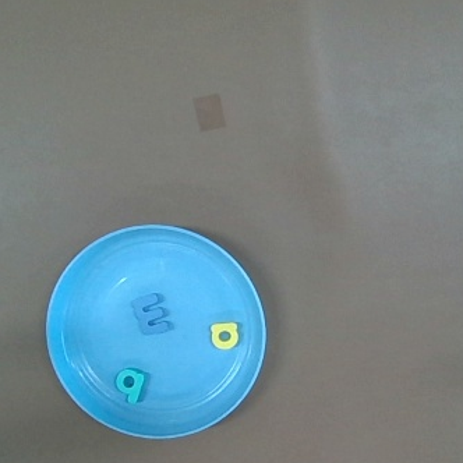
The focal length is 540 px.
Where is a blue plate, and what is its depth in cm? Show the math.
Position in the image: (156, 324)
Edges: (46, 331), (265, 331)
Size in the image = 265 - 46 = 219 px
True size: about 19.9 cm
Distance = focal length * true size / size in the image = 540 * 19.9 / 219 = 49.1 cm
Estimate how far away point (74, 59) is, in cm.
47.5
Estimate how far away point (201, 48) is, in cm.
47.6
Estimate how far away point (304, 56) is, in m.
0.480
